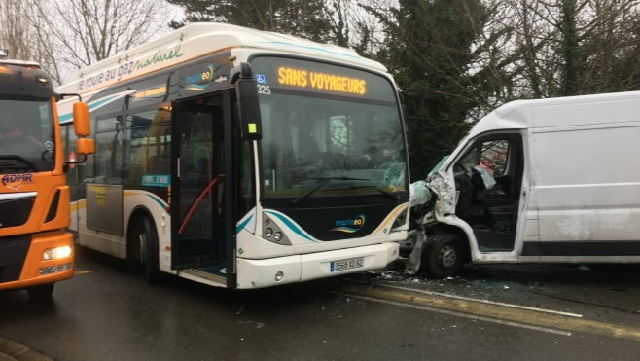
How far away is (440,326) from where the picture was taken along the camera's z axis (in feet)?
16.0

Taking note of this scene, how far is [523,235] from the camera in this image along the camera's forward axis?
6.42 metres

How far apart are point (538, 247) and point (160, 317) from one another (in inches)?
191

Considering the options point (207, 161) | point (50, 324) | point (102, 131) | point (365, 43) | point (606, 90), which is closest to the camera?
point (50, 324)

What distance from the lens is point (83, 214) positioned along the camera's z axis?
27.0ft

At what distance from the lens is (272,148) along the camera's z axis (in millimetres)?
5000

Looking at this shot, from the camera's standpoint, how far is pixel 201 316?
5332 mm

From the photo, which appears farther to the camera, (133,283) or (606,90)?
(606,90)

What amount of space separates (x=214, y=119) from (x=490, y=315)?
3.97 m

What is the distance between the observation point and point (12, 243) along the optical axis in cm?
488

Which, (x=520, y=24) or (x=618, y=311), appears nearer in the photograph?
(x=618, y=311)

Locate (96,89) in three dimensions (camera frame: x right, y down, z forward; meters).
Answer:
(-3.84, -1.57, 8.19)

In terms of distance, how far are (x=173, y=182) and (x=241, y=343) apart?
2360mm

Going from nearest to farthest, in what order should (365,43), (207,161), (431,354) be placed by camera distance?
(431,354), (207,161), (365,43)

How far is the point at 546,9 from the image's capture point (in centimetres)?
1104

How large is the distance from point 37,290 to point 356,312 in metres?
4.06

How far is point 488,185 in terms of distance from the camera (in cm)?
730

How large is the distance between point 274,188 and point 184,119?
1.82m

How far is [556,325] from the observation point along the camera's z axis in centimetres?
486

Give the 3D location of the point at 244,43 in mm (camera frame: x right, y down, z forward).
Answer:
(-804, -1462, 5070)

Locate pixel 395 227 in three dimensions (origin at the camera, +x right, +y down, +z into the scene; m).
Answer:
(0.95, 0.59, 6.02)

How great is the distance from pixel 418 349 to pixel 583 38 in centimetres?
921

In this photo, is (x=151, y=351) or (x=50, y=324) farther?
(x=50, y=324)
